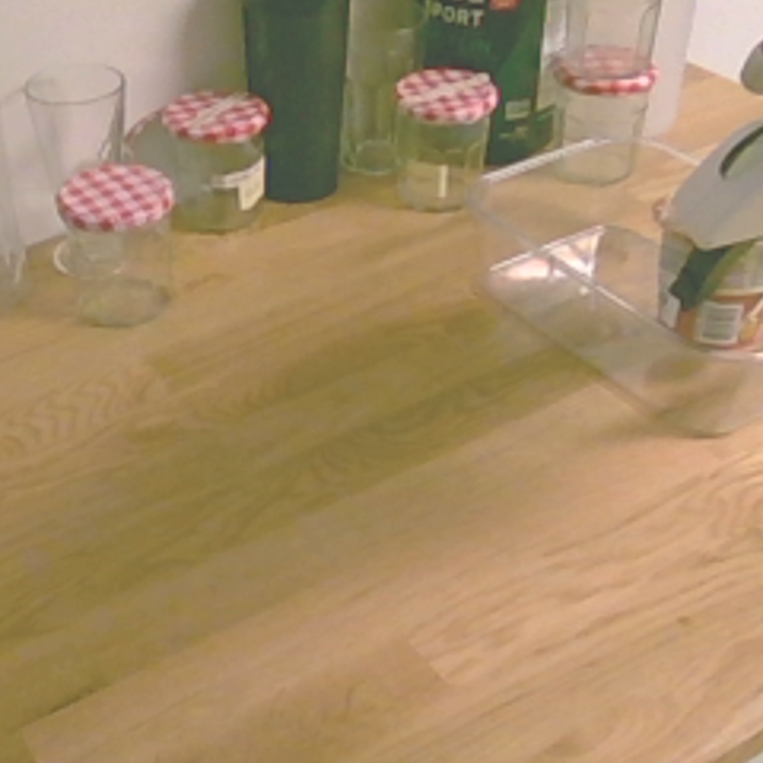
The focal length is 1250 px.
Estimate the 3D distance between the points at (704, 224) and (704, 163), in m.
0.032
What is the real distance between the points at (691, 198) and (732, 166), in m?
0.036
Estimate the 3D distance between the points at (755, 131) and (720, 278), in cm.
15.0
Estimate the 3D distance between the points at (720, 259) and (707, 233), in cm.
7.6
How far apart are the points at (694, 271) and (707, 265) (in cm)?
1.6
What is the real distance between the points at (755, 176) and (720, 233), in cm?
4.5
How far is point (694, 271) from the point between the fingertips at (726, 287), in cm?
5.1
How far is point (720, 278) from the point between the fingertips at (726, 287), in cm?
5.8
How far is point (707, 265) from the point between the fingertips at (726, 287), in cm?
6.2
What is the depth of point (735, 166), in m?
0.652
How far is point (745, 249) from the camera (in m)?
0.737
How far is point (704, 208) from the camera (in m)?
0.677
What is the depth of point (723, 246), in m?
0.742
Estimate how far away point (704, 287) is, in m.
0.774
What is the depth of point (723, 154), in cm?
66.1
